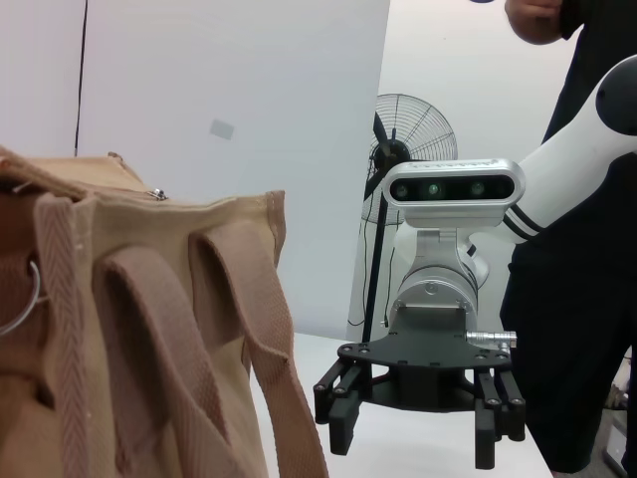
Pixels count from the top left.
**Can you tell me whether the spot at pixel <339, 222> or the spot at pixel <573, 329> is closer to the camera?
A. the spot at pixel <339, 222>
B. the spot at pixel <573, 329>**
A. the spot at pixel <339, 222>

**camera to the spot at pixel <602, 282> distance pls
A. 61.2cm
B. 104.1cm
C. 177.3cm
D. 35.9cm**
B. 104.1cm

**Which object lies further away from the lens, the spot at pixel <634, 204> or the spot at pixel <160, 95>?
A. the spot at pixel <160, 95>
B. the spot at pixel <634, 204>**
B. the spot at pixel <634, 204>

